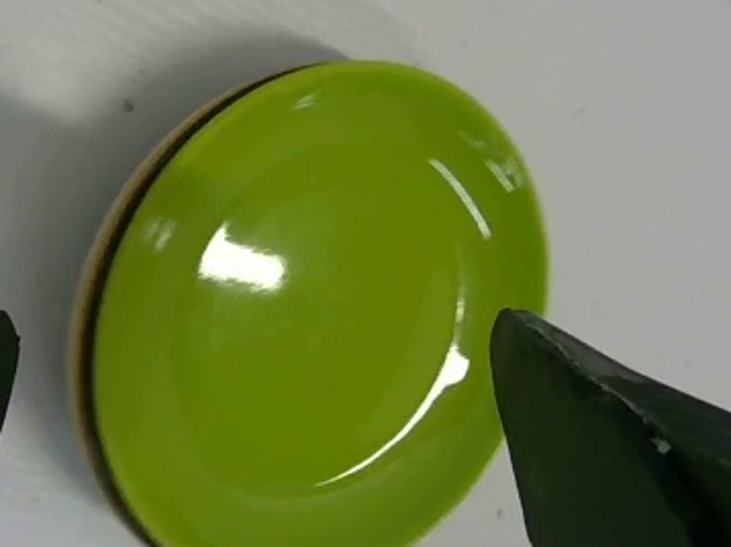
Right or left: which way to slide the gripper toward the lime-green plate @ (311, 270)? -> right
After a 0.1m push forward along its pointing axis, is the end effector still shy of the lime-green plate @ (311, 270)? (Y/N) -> N.
